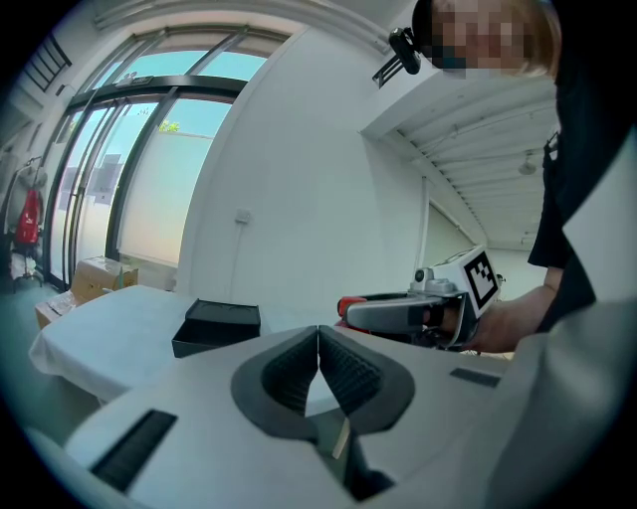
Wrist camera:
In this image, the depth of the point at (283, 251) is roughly 1042 mm.
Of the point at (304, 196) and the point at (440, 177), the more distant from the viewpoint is the point at (440, 177).
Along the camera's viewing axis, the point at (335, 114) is 1123 mm out.
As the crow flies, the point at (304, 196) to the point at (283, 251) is 435 mm.
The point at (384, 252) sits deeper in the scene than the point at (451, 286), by 1268 mm.
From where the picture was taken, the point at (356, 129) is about 1216 mm away.
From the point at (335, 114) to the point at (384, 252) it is 1425 mm.
